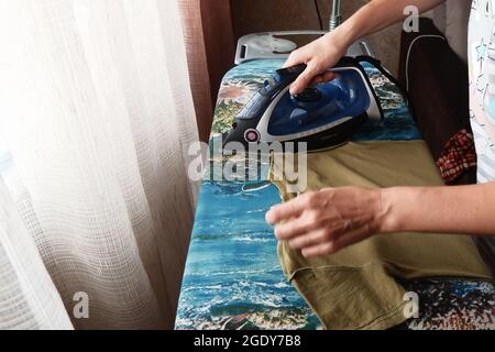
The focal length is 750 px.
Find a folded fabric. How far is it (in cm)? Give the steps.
Position in the image: (375, 257)
Opposite edges: (362, 328), (386, 143)
Apparent size = √((386 - 362)² + (328 - 143)²) = 187 px
Real size ≈ 26.2 cm
Depth = focal length × real size / apparent size = 750 × 26.2 / 187 = 105.1 cm
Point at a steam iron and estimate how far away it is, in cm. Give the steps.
Position in the image: (308, 109)
Opposite edges: (223, 135), (375, 94)
Apparent size = √((375 - 223)² + (135 - 94)²) = 157 px
Real size ≈ 27.4 cm
Depth = focal length × real size / apparent size = 750 × 27.4 / 157 = 130.9 cm
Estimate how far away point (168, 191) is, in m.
1.406
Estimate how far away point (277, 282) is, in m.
1.035
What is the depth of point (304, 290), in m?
1.017
